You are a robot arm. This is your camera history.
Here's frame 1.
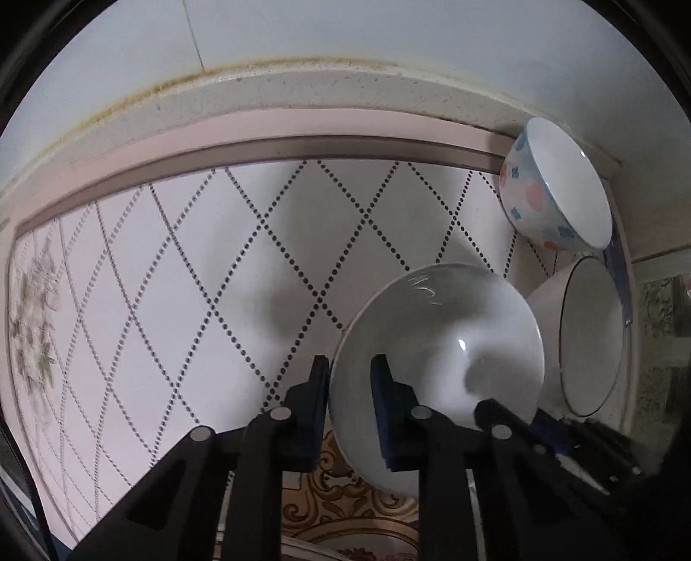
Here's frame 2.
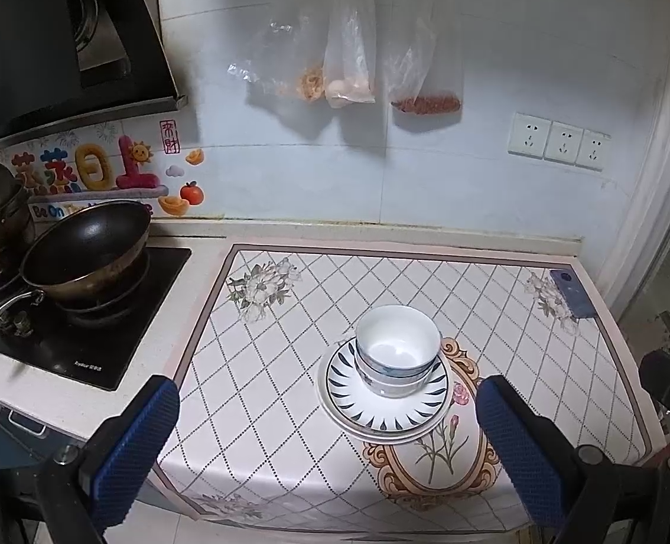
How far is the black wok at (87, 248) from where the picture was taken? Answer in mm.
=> Around 702 mm.
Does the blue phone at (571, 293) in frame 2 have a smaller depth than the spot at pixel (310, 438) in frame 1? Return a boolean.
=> False
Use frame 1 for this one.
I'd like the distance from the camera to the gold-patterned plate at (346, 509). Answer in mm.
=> Around 142 mm.
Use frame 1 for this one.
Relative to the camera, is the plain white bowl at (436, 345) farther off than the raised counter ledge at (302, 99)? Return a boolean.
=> False
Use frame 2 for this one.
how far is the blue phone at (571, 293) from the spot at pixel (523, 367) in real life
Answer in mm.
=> Around 280 mm.
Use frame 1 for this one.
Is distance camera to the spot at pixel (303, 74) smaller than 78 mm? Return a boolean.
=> False
